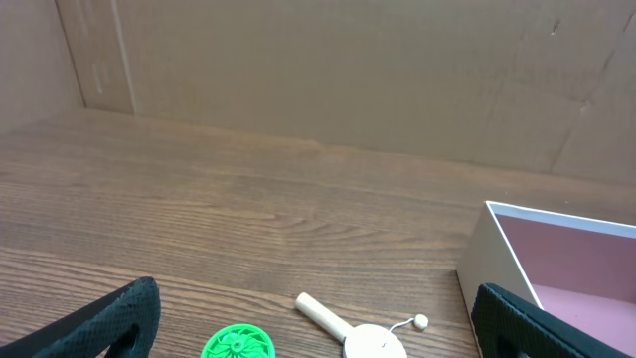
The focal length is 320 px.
How far must the end effector move forward until its tips are level with the green disc located at (x=241, y=341) (m)? Answer in JSON.
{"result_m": 0.087}
If the gripper were to line up with the green disc located at (x=241, y=341), would it shift left or right? Answer in JSON.
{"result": "left"}
Up or down relative to the camera picture to get the arm pointing at the green disc located at (x=241, y=341)? Answer in JSON.
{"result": "down"}
